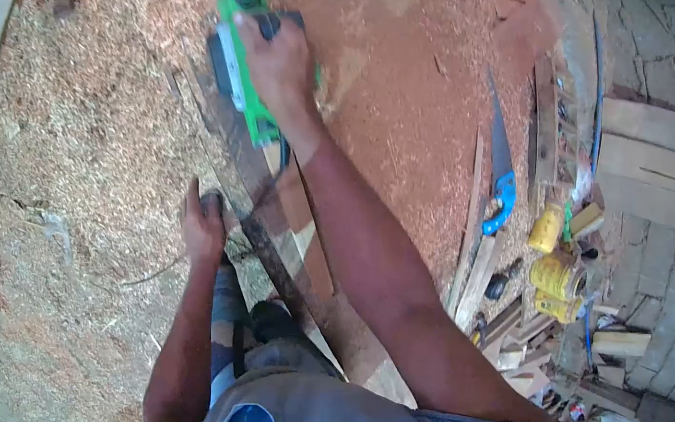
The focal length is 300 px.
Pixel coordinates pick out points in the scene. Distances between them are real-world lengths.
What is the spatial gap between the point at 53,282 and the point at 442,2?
1712mm

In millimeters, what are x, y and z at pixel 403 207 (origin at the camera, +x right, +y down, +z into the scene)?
(140, -7, 612)

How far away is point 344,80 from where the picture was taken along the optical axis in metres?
0.503

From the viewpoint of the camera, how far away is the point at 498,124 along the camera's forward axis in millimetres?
634

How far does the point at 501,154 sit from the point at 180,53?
760 mm

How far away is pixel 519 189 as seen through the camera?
2.343 ft

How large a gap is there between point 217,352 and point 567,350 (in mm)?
2043

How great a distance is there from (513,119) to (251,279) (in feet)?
3.811

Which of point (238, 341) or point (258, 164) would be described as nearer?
point (258, 164)

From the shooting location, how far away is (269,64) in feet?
0.945

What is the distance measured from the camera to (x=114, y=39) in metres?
0.428

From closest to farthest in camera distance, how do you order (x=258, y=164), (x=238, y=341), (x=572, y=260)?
(x=258, y=164) < (x=238, y=341) < (x=572, y=260)

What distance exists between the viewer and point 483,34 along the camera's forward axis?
54.7cm

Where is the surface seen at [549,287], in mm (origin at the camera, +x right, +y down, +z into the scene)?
(753, 268, 813)

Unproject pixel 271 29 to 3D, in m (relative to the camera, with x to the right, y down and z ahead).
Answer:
(-0.072, -0.210, 0.287)

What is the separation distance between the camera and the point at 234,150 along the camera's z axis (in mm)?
474

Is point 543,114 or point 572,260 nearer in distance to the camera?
point 543,114

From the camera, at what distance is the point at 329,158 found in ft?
1.001

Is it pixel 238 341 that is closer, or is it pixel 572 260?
pixel 238 341

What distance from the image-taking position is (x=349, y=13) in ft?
1.491

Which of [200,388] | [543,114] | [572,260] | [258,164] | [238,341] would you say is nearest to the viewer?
[200,388]

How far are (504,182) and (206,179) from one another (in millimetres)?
1052

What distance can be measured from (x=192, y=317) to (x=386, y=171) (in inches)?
16.96
